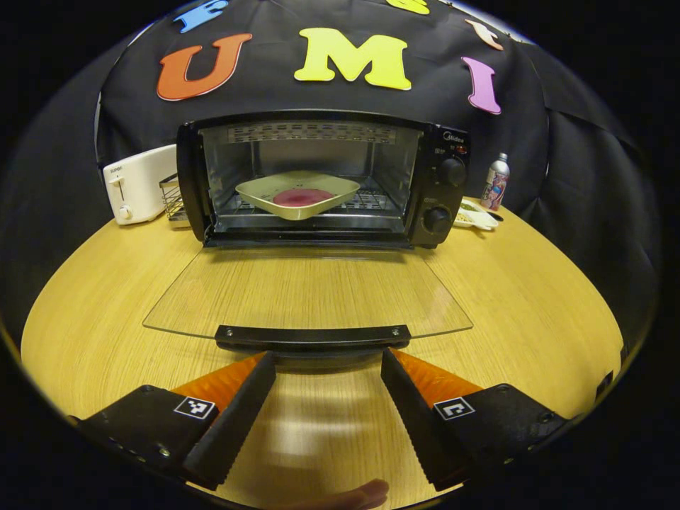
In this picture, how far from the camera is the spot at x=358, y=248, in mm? About 294 millimetres.
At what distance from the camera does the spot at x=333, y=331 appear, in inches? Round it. About 6 inches.
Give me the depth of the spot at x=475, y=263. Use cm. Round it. About 28 centimetres.
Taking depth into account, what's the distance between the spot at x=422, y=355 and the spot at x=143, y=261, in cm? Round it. About 38 centimetres.
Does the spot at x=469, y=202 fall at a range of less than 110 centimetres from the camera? Yes.
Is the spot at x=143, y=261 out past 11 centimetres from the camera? Yes.
